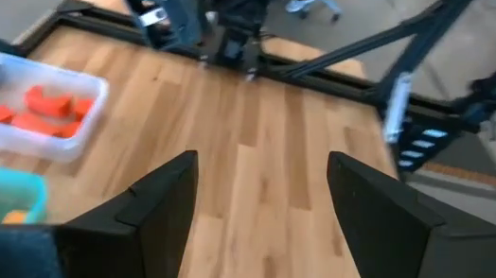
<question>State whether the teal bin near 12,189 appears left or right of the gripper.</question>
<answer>left</answer>
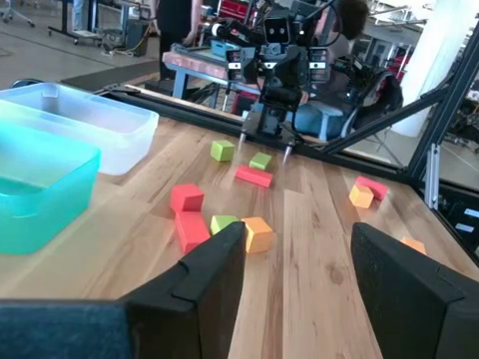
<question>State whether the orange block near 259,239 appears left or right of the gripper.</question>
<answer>left</answer>
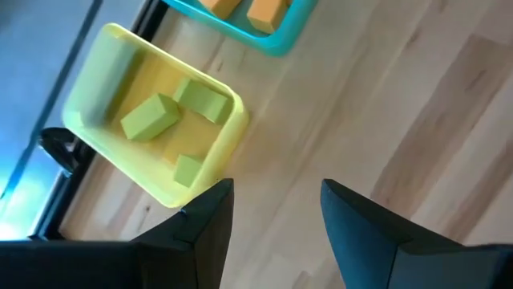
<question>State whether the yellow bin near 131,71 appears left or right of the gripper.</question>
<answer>left</answer>
